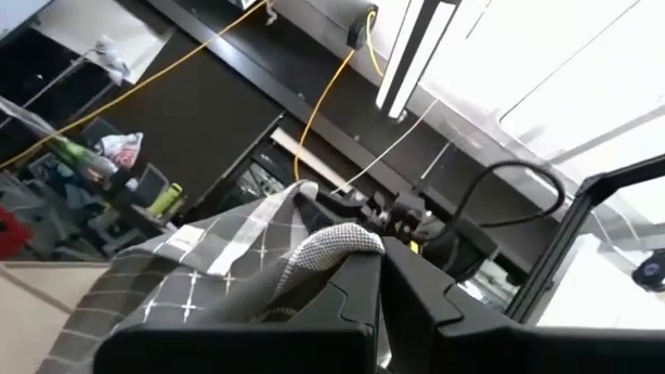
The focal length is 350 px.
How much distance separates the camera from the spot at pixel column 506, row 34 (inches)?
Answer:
73.7 inches
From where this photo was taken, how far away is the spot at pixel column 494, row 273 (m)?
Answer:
2.839 metres
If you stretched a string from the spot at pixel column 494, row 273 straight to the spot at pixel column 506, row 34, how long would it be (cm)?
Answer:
185.9 centimetres
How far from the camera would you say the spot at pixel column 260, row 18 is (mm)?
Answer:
3103 millimetres
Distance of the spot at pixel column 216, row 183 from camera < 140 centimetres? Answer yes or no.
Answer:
no
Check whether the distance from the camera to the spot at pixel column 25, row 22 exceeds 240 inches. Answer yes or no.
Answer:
no
